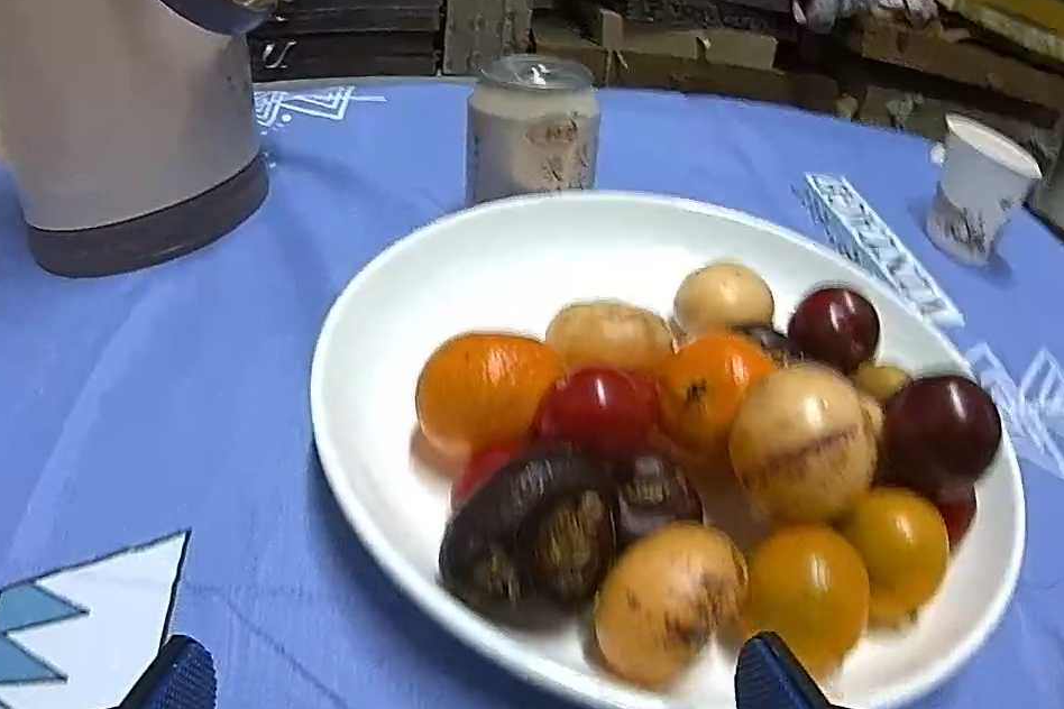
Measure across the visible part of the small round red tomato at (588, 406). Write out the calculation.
Real size ≈ 3.2 cm
Opposite edges: (545, 395), (656, 424)
Size in the image = √((656 - 545)² + (424 - 395)²) = 115 px
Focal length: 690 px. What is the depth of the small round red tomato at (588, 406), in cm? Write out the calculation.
Distance from the camera = focal length · real size / size in the image = 690 · 3.2 / 115 = 19.2 cm
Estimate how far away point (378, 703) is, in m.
0.177
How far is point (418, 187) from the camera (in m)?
0.383
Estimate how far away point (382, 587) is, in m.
0.203
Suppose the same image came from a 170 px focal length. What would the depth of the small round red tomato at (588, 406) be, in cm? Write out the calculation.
Distance from the camera = focal length · real size / size in the image = 170 · 3.2 / 115 = 4.7 cm
